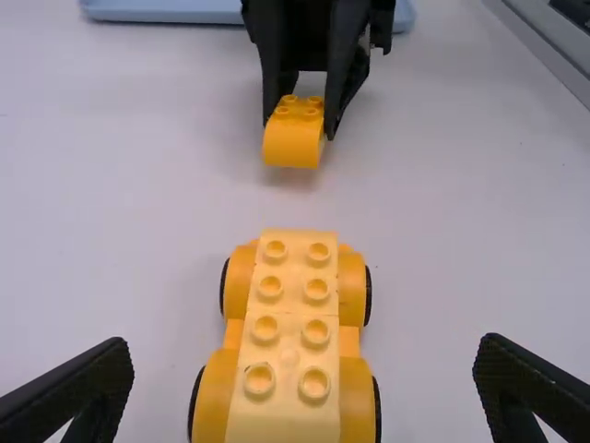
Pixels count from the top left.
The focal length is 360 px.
### What's the front-to-back distance from the yellow wheeled chassis at (290, 342) to the surface at (114, 32), relative to the camera, in cm? A rough figure will do.
26

### What's the front-to-back distance from the surface at (398, 287) to the surface at (427, 221), relative to the camera, in cm? A rough figure will do.
3

### What's the front-to-back distance from the surface at (450, 270) to the surface at (92, 32), relative to the camera, in cm? A rough figure will do.
19

### What's the front-to-back distance from the surface at (546, 329) to the surface at (250, 53), relative to the camera, in cm? A rough figure will do.
19

### Distance of the surface at (450, 270) relative to the surface at (114, 32), in cm? A rough figure will do.
40

